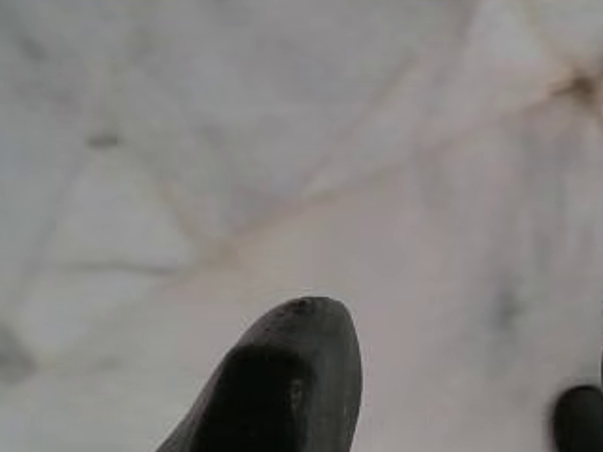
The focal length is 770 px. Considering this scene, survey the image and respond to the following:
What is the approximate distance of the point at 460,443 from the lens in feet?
2.205

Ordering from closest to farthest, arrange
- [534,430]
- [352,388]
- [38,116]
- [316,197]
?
1. [352,388]
2. [534,430]
3. [316,197]
4. [38,116]

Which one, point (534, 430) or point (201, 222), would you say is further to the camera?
point (201, 222)

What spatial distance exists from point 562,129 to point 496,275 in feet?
0.491

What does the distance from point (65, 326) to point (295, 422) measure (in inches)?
31.48

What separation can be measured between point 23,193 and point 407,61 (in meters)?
0.422

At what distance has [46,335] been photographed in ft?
2.720

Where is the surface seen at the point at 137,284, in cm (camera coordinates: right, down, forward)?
(-16.3, 6.0, 80.9)

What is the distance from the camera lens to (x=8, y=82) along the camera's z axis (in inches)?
34.75

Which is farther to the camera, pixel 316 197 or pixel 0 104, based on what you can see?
pixel 0 104

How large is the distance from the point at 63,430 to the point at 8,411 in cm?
6.3

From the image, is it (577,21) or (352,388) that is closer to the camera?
(352,388)

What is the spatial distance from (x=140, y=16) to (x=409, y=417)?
1.650 feet

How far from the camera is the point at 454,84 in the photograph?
2.414 ft

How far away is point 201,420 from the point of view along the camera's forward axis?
0.224 ft

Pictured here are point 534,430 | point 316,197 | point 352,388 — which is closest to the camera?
point 352,388

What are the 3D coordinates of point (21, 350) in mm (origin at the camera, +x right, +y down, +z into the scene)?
(-282, 129, 834)

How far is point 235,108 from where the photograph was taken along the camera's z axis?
81.3cm

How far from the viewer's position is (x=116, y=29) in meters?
0.863

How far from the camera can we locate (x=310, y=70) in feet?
2.611

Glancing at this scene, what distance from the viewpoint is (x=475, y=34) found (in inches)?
29.14

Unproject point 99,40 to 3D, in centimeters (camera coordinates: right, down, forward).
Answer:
(-20.9, -19.3, 86.5)

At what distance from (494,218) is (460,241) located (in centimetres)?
3.8
